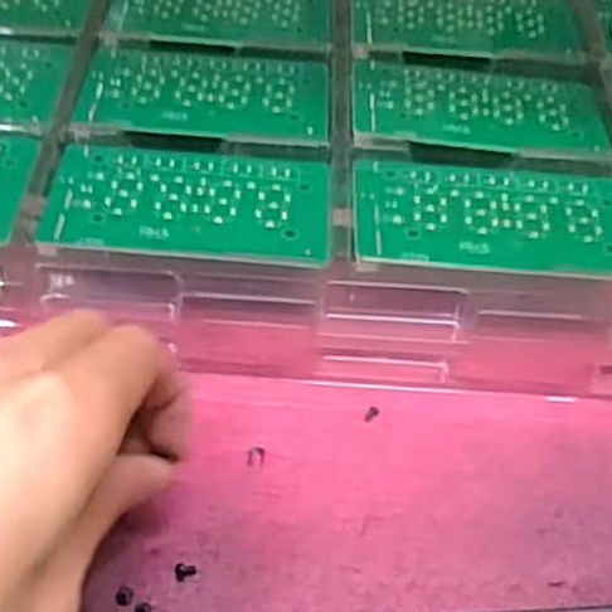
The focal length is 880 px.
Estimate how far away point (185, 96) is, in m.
0.382
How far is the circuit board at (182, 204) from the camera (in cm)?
34.0
